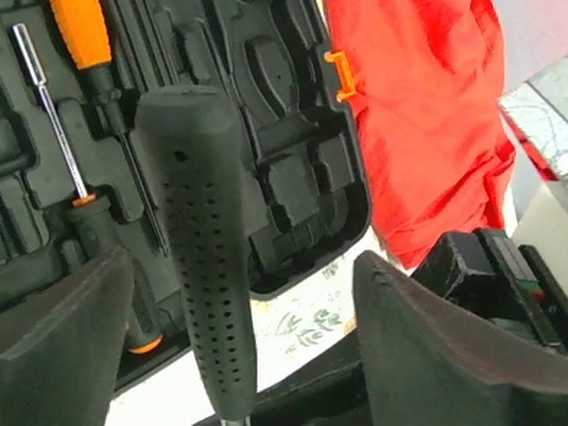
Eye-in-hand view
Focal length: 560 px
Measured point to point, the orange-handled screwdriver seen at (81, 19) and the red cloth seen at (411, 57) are 31 centimetres apart.
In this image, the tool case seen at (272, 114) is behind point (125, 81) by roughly 9 centimetres.
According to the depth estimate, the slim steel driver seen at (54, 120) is 30 centimetres from the camera.
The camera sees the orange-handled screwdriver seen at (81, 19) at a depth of 30 centimetres.
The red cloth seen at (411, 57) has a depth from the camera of 51 centimetres.
